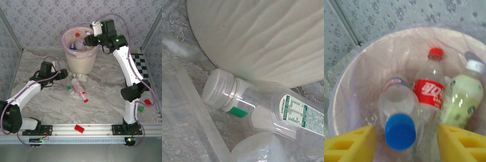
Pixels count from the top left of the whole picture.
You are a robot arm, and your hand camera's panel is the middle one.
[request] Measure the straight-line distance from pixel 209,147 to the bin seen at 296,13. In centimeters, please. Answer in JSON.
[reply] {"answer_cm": 13}
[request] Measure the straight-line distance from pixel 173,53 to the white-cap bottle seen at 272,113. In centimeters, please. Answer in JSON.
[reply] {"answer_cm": 13}
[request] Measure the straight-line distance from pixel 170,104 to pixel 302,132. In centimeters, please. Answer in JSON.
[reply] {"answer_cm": 15}
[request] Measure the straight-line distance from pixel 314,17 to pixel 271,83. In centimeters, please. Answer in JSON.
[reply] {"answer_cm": 10}
